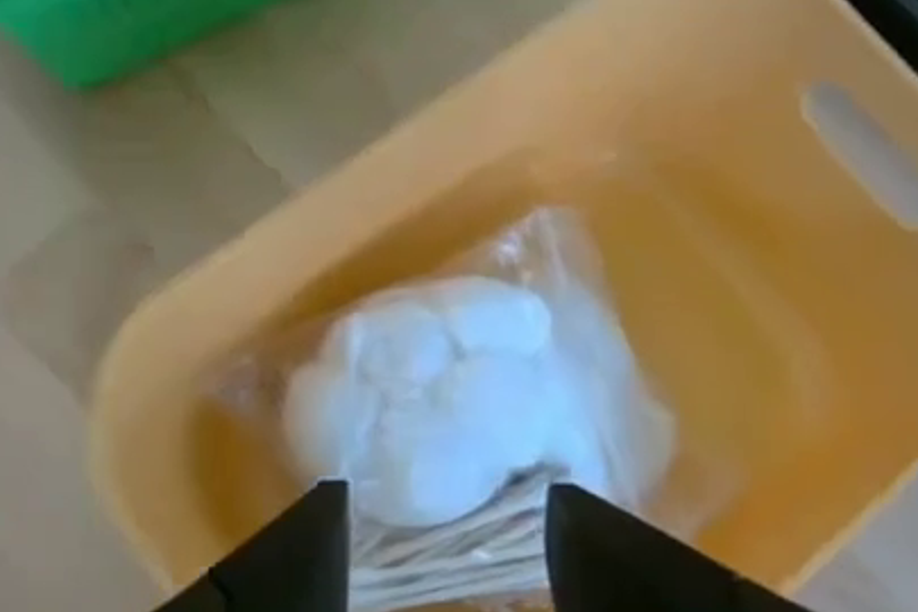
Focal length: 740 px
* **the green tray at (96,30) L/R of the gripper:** Left.
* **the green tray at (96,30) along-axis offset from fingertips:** 14.4 centimetres.
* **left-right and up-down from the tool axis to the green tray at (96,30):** Left: 9.7 centimetres; up: 8.0 centimetres.
